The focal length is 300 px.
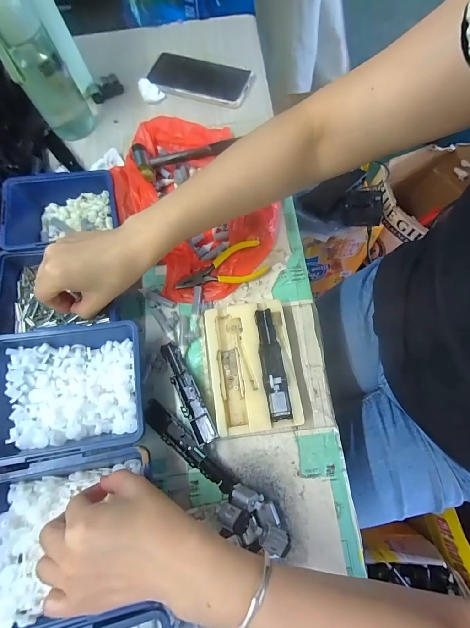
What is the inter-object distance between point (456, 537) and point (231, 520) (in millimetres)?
515

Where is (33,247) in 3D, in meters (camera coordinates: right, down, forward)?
(-0.225, -0.074, 0.347)

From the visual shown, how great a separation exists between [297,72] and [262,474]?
1.35 meters

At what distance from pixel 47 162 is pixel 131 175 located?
0.529 feet

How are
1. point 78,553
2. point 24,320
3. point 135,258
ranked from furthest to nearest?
point 24,320 > point 135,258 > point 78,553

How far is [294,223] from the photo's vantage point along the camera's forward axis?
1.324ft

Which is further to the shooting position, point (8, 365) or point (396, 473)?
point (396, 473)

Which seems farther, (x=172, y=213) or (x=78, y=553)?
(x=172, y=213)

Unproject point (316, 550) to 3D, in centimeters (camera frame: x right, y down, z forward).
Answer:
(7.8, 22.7, 27.9)

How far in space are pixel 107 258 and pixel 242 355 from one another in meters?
0.17

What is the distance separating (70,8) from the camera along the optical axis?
153.5 centimetres

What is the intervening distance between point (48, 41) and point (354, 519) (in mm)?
656

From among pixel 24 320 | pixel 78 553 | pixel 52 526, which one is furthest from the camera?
pixel 24 320

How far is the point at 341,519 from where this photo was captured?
0.938 feet

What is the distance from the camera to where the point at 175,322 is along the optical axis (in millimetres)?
359

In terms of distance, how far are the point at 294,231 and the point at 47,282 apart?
287 mm

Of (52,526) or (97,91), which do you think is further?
(97,91)

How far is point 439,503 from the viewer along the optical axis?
36.4 centimetres

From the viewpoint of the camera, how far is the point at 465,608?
198 millimetres

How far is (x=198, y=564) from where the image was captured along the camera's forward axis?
0.632 feet

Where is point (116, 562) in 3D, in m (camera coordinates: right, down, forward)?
(-0.079, 0.166, 0.199)

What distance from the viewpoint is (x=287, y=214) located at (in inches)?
15.77

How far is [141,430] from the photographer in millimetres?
286
